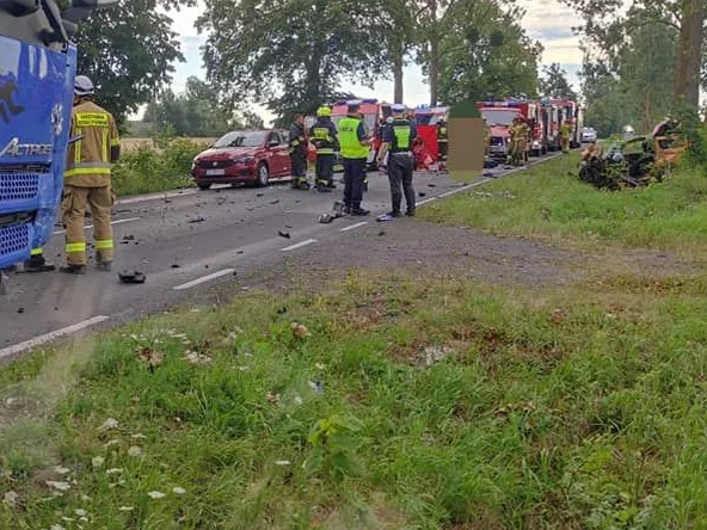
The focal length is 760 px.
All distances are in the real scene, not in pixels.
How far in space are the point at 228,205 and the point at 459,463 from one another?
11.7m

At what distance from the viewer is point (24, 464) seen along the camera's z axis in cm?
330

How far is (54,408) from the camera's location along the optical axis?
12.8 feet

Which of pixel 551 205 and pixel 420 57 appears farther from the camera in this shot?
pixel 420 57

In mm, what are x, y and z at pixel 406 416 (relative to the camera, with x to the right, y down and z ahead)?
(274, 799, 4133)

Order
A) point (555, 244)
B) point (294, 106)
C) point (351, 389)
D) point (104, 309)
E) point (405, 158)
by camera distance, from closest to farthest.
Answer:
point (351, 389) → point (104, 309) → point (555, 244) → point (405, 158) → point (294, 106)

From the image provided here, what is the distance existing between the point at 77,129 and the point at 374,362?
179 inches

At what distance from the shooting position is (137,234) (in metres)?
10.8

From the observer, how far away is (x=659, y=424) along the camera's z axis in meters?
4.02

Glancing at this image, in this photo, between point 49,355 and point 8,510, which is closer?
point 8,510

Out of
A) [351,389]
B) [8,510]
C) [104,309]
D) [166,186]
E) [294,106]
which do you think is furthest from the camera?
[294,106]

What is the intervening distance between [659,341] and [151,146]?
56.6ft

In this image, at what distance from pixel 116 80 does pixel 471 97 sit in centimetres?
2345

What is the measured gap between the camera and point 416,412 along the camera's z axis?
163 inches

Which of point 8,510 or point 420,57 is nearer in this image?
point 8,510

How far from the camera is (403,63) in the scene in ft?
135

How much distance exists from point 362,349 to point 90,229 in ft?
23.7

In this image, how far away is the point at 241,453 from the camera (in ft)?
11.7

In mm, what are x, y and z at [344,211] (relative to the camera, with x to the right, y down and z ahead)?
(-172, -948, 13438)

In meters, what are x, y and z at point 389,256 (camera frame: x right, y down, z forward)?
(0.42, -0.11, 9.01)

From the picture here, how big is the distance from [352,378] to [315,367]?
0.24 m

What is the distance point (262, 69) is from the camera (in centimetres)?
3511

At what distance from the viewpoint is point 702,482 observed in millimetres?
3427
